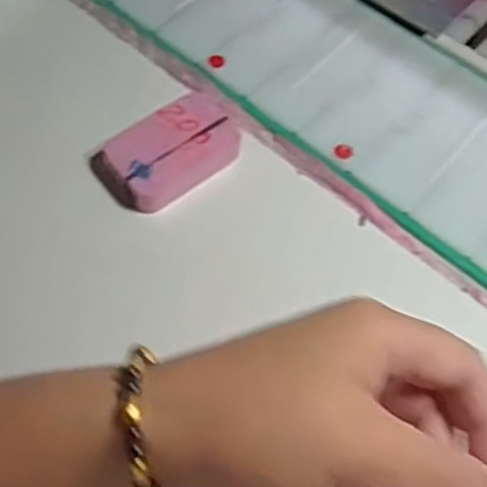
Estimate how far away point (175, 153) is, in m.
0.410
